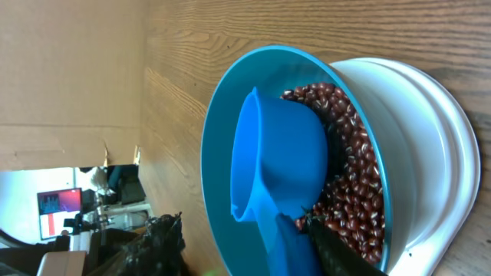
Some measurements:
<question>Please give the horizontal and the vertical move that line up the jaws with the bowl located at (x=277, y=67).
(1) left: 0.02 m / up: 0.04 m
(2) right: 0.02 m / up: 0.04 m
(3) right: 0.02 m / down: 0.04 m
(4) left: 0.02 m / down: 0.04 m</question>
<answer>(2) right: 0.02 m / up: 0.04 m</answer>
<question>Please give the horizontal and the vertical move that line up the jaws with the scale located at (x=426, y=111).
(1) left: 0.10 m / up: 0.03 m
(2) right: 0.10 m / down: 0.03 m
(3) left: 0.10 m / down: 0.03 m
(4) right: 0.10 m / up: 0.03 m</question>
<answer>(4) right: 0.10 m / up: 0.03 m</answer>
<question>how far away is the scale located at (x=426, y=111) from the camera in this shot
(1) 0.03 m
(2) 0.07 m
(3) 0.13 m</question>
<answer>(3) 0.13 m</answer>
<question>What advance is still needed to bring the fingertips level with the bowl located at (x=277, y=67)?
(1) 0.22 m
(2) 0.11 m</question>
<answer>(2) 0.11 m</answer>
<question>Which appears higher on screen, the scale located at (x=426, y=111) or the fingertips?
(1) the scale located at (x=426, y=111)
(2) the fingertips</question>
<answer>(1) the scale located at (x=426, y=111)</answer>
